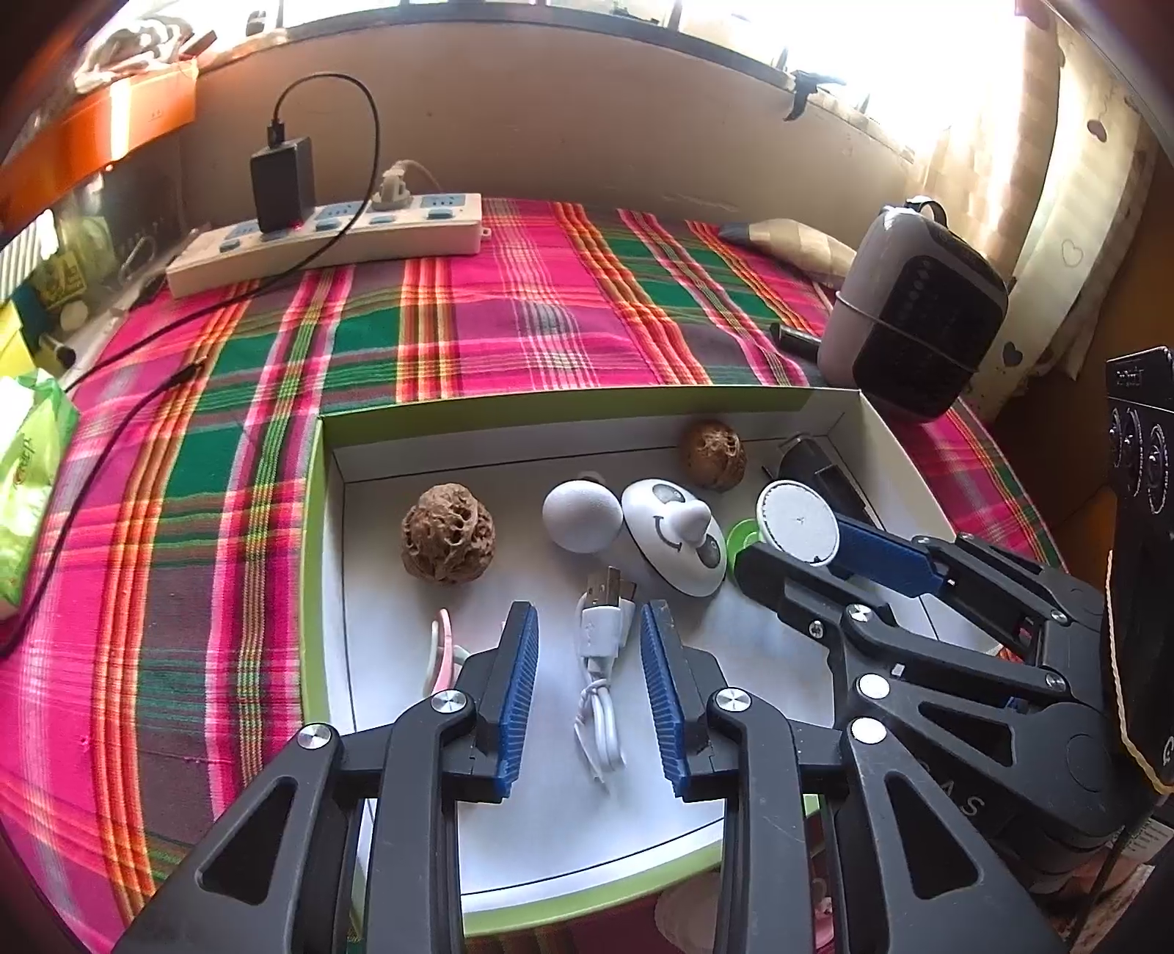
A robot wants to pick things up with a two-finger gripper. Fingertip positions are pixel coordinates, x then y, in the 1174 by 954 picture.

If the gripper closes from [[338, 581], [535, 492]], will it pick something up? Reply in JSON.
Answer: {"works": false, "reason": "blocked"}

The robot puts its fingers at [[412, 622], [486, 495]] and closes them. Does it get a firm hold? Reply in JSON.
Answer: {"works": true}

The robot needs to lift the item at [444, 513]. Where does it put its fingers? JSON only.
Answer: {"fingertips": [[375, 563], [528, 542]]}

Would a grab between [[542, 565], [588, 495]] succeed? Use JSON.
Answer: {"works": true}

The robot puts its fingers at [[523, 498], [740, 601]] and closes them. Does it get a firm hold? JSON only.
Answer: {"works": true}

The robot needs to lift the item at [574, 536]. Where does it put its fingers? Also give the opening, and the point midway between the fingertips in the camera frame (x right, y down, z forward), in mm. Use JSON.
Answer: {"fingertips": [[515, 526], [732, 541]], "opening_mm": 79, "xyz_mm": [15, 12, 156]}

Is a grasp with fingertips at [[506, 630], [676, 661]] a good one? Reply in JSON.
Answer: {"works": true}

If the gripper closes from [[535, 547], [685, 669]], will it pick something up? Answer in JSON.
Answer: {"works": false, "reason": "blocked"}

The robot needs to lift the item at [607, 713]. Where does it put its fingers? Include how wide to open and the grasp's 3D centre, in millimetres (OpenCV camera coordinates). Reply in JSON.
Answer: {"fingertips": [[517, 662], [669, 652]], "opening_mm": 47, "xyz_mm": [3, 48, 130]}

